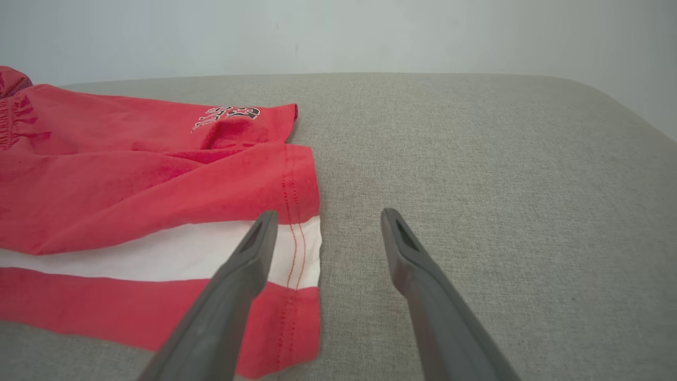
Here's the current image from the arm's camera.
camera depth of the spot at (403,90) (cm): 31.3
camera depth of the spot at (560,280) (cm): 14.4
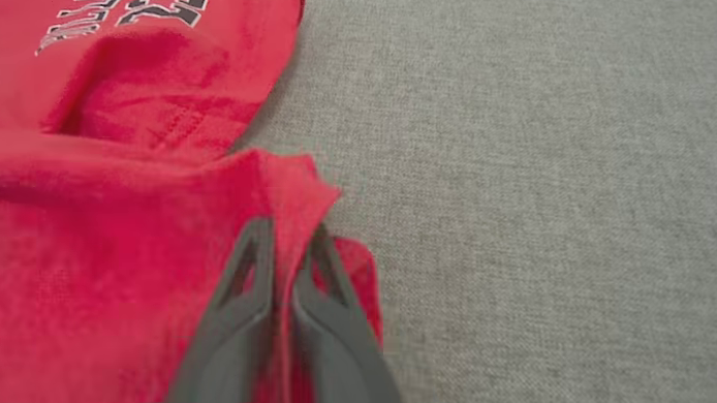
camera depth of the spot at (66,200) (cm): 11.8
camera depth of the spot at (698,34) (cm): 21.0
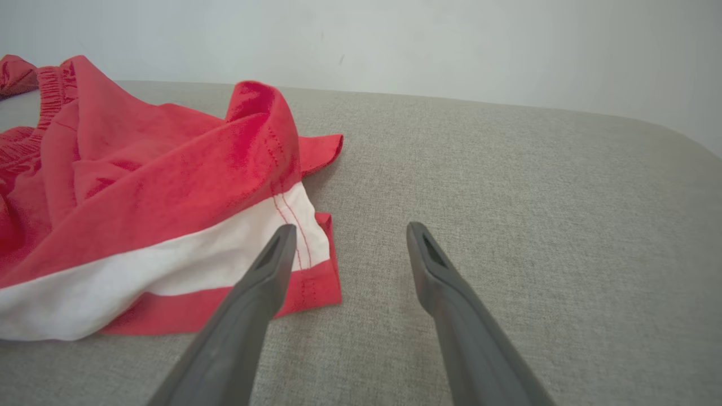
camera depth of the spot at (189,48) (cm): 51.7
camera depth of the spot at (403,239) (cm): 16.6
